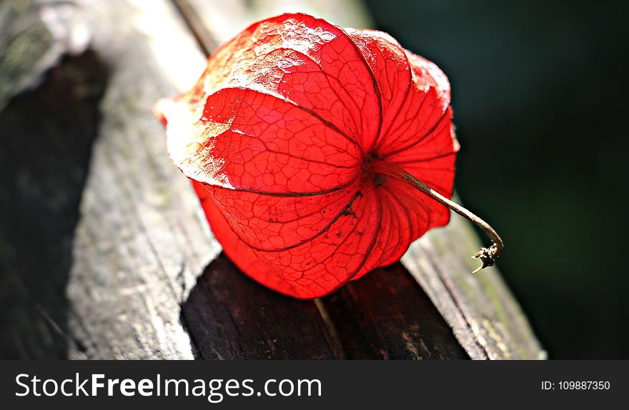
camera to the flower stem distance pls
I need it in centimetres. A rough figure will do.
Approx. 14 centimetres.
